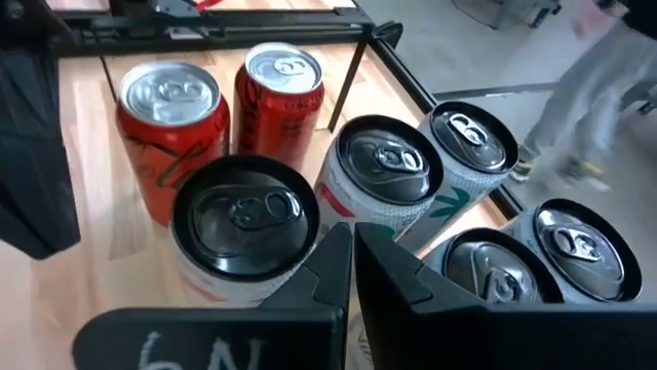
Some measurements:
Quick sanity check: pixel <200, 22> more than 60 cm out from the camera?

No

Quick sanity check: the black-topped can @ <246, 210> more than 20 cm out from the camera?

No

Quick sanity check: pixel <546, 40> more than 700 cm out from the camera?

No

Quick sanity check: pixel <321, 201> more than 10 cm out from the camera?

Yes

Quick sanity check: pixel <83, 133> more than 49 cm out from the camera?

No

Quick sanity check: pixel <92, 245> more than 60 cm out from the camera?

No

